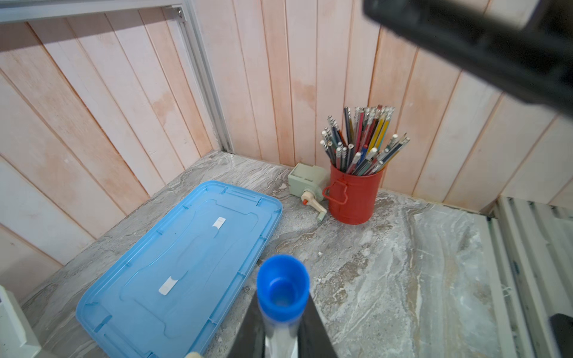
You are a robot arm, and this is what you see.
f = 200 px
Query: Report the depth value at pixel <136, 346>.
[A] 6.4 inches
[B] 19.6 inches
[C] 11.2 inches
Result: C
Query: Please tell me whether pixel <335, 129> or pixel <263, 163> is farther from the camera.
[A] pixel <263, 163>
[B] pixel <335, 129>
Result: A
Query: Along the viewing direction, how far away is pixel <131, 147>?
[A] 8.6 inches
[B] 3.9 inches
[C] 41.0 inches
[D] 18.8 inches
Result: D
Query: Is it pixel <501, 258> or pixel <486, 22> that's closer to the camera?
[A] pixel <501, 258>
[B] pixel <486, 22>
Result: B
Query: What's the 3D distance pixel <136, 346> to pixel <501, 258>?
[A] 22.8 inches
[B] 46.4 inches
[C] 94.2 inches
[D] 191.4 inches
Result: A
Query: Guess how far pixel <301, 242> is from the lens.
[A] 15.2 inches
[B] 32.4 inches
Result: A
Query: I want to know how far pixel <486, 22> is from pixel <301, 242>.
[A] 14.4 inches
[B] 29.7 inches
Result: A
